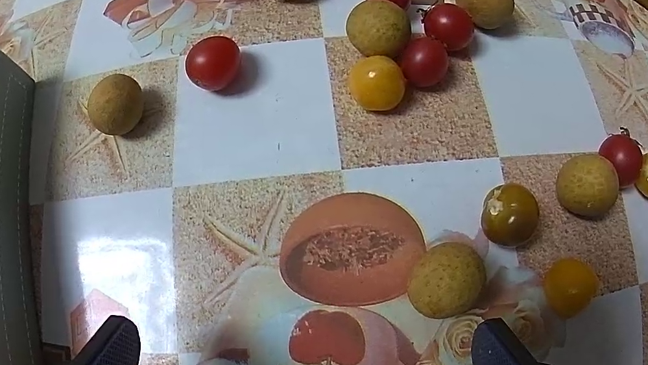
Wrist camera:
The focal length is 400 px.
Swiping on a touchscreen showing this image from the red cherry tomato at pixel (211, 63) straight over to the yellow tomato at pixel (377, 81), would the swipe go right or left?
(1) left (2) right
(2)
A mislabeled point sits on the red cherry tomato at pixel (211, 63) although it was supposed to mark the yellow tomato at pixel (377, 81). Is the mistake an offset to the right or left?
(1) left (2) right
(1)
